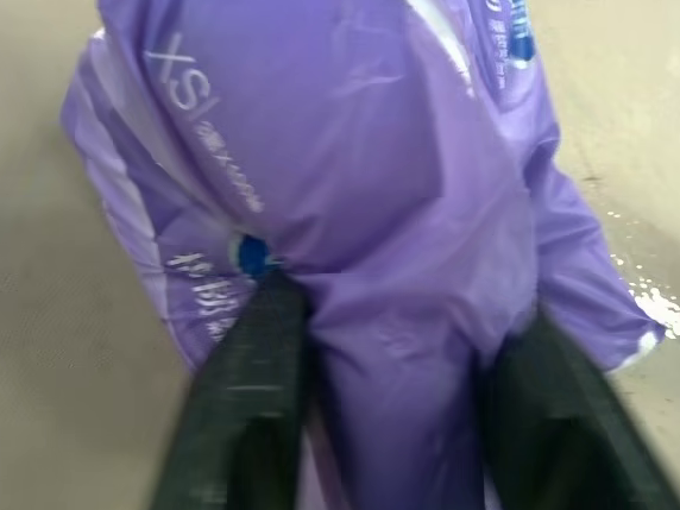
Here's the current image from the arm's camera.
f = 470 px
1. Compare the spot at pixel <258, 253> with the spot at pixel <379, 89>: which one is closer to the camera?
[a] the spot at pixel <379, 89>
[b] the spot at pixel <258, 253>
a
2. Compare the spot at pixel <455, 83> with the spot at pixel <127, 150>: which one is closer to the camera?
[a] the spot at pixel <127, 150>
[b] the spot at pixel <455, 83>
b
3. Compare the spot at pixel <403, 202> with the spot at pixel <139, 163>: which one is closer to the camera?
[a] the spot at pixel <139, 163>
[b] the spot at pixel <403, 202>
b
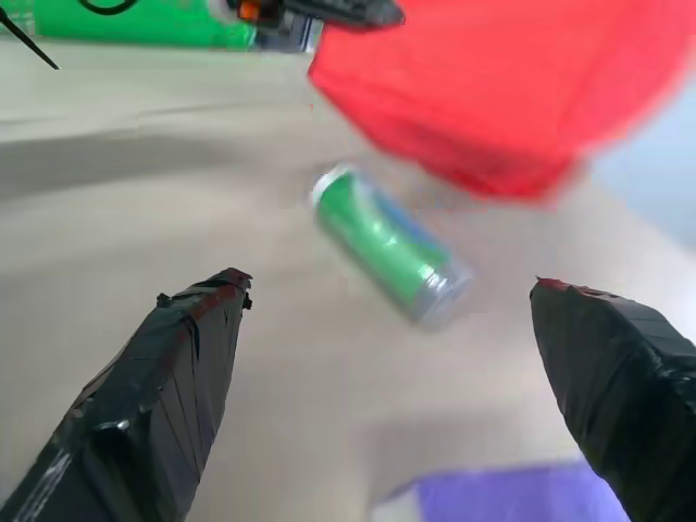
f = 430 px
4. Compare the spot at pixel <624, 462> with the spot at pixel <417, 273>: which one is closer to the camera?
[a] the spot at pixel <417, 273>
[b] the spot at pixel <624, 462>
b
5. Compare the spot at pixel <669, 471> with the spot at pixel <546, 360>: which one is closer to the camera?
[a] the spot at pixel <669, 471>
[b] the spot at pixel <546, 360>
a
6. Compare the spot at pixel <174, 433> with the spot at pixel <543, 337>: which one is closer to the camera?
[a] the spot at pixel <543, 337>
[b] the spot at pixel <174, 433>
b
